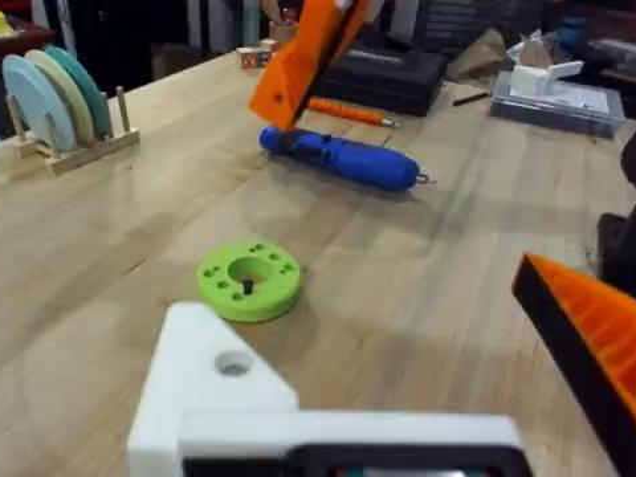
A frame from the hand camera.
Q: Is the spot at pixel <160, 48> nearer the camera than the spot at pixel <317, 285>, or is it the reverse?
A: the spot at pixel <317, 285>
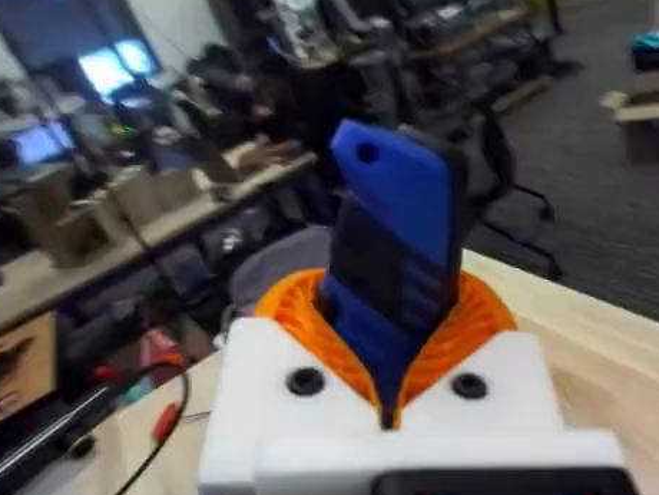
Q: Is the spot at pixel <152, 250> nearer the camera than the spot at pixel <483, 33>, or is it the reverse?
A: the spot at pixel <152, 250>
